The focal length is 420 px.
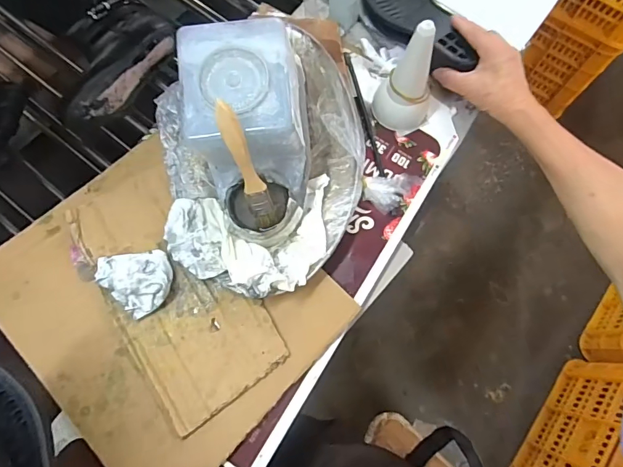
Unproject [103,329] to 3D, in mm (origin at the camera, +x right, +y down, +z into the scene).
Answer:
(-204, 92, 449)

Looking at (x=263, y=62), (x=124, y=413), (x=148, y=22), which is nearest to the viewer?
(x=263, y=62)

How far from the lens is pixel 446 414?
3.810 ft

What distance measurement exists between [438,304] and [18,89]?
1.088 metres

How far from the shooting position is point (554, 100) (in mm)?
1289

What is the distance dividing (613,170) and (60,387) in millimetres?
557

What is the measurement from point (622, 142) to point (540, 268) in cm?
64.3

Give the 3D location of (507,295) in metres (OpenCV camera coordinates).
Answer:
(0.585, 0.179, 1.236)

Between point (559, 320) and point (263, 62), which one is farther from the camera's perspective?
point (559, 320)

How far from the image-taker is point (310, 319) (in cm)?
44.9

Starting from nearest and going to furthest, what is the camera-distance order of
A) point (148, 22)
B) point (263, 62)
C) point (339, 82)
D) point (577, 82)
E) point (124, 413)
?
point (263, 62) < point (124, 413) < point (339, 82) < point (148, 22) < point (577, 82)

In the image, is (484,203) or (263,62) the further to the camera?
(484,203)

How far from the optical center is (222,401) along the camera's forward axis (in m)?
0.423

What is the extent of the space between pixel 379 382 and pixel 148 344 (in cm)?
90.8

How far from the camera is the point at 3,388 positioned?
0.327 meters

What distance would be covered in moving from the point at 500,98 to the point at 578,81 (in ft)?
3.244

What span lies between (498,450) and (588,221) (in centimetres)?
97.7

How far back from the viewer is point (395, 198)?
46.4 centimetres

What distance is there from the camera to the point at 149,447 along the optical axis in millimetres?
418

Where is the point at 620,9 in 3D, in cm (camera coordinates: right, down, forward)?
(74.7, -54.1, 91.4)

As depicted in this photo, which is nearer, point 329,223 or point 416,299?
point 329,223

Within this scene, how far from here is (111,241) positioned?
0.467 metres

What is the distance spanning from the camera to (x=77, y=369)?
441 mm
